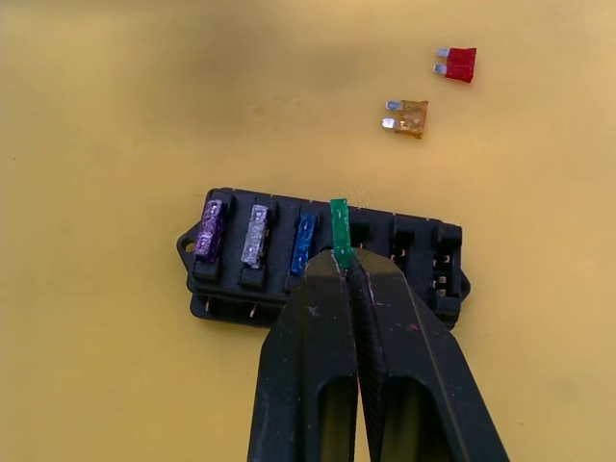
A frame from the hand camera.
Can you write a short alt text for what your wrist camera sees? A black gripper holds a small coloured fuse over a black fuse box on a yellow surface, with two loose fuses nearby.
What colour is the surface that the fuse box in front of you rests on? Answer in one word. Yellow
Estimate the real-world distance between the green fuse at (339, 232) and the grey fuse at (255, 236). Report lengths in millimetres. The 3D distance between the green fuse at (339, 232) and the grey fuse at (255, 236) comes to 31 mm.
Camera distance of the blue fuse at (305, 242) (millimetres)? The distance between the lens and the blue fuse at (305, 242) is 120 mm.
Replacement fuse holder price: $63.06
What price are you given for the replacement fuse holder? The replacement fuse holder is priced at $63.06.
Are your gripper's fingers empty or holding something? Holding a fuse
